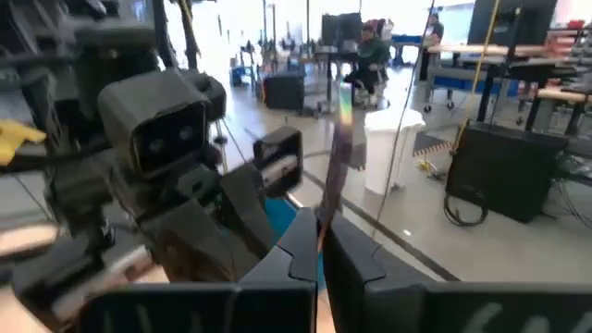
Input: Depth to pixel (491, 214), please. In m, please.
Output: Somewhere near 2.14 m.
Input: What's the camera's distance to pixel (376, 226), in m?
Output: Roughly 2.04 m from the viewpoint.
Input: I need to know: is pixel (560, 177) nearer the camera than pixel (317, 117) is? Reply YES or NO.
Output: YES
Input: What's the range from the camera to pixel (244, 40), in m?
Output: It's about 4.62 m away.
Input: Quick one: depth of pixel (437, 253), in m?
Output: I'd estimate 1.78 m.
Input: Find the distance between pixel (524, 246) and the camera. In m, please.
Output: Estimated at 1.82 m.
Input: How far apart, point to point, are pixel (437, 253) and pixel (317, 117), in m?
Output: Just about 2.92 m.
